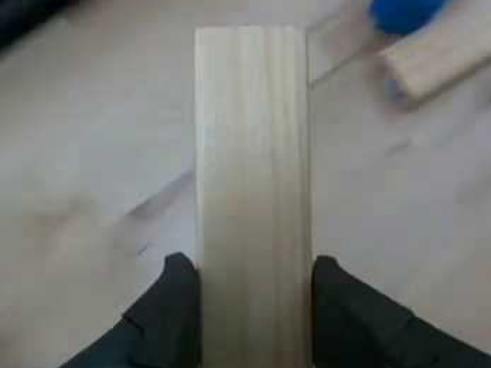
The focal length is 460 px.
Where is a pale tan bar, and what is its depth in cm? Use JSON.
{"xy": [249, 186], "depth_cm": 9.7}
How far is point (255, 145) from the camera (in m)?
0.096
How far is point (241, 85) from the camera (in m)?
0.096
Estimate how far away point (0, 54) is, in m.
0.207
